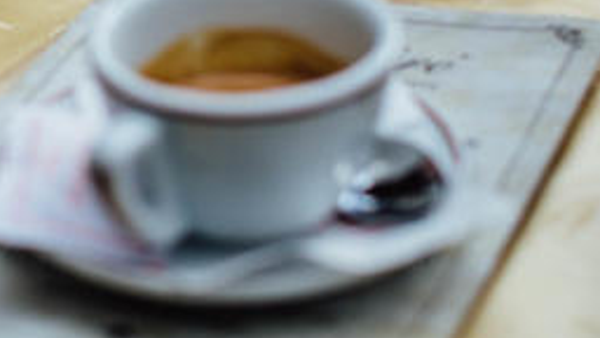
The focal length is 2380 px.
The true length of the white saucer near column 329, row 247, not its pixel size, is 12.5 centimetres.
The direct distance between the espresso cup near column 237, row 99 and the white saucer near column 329, row 247 works out to 5.1 centimetres.
From the lens, the espresso cup near column 237, row 99 is about 68.1 centimetres away.
In camera coordinates, the white saucer near column 329, row 247 has a depth of 68.7 centimetres.
